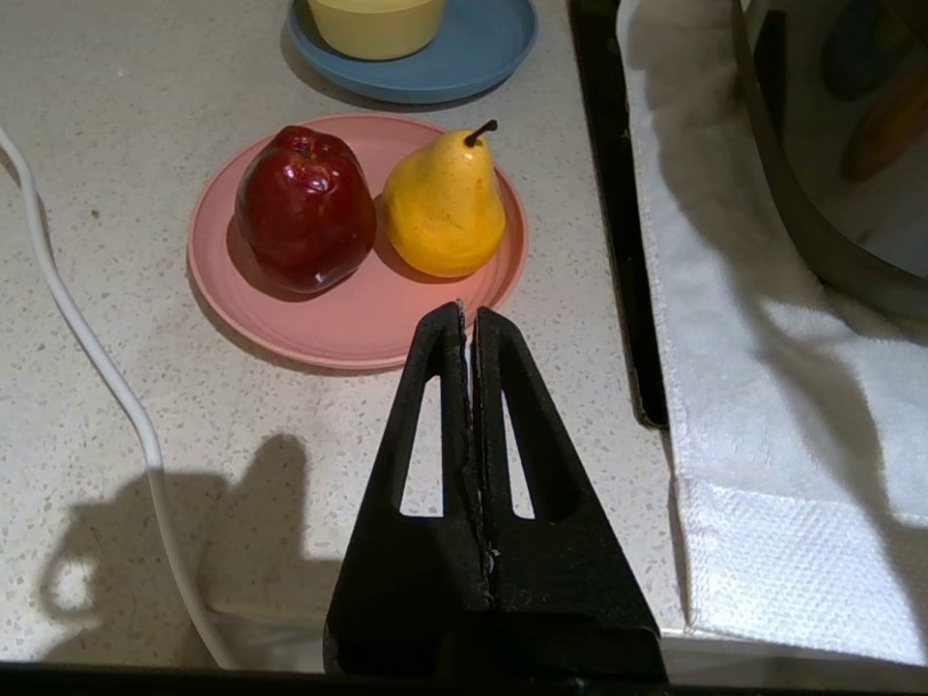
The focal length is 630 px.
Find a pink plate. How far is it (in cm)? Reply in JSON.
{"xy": [343, 330], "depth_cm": 33.2}
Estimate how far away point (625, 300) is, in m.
0.350
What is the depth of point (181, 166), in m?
0.397
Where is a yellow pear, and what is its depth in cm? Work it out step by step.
Pixel: (442, 194)
Edge pixels: (437, 138), (450, 276)
Apparent span = sqrt((450 - 437)^2 + (276 - 138)^2) = 139 px
True span ≈ 7.2 cm
Distance from the camera = focal length * true span / apparent span = 630 * 7.2 / 139 = 32.6 cm
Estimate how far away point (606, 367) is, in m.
0.328
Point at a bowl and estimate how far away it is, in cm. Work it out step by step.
Pixel: (378, 30)
Edge pixels: (319, 30), (437, 30)
Apparent span = 437 - 319 = 118 px
True span ≈ 8.3 cm
Distance from the camera = focal length * true span / apparent span = 630 * 8.3 / 118 = 44.3 cm
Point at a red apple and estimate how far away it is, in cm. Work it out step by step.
Pixel: (304, 211)
Edge pixels: (267, 145), (347, 276)
Apparent span = sqrt((347 - 267)^2 + (276 - 145)^2) = 153 px
True span ≈ 7.4 cm
Distance from the camera = focal length * true span / apparent span = 630 * 7.4 / 153 = 30.5 cm
